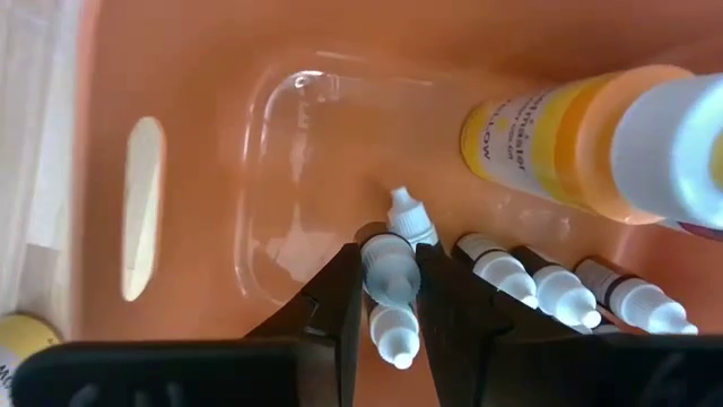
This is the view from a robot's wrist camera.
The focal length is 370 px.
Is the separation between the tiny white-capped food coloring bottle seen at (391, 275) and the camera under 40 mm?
No.

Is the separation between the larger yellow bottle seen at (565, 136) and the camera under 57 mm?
No.

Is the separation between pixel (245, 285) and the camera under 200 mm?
Yes.

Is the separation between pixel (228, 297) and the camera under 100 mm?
No.

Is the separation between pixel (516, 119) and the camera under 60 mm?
No.

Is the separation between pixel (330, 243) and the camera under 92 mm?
No.

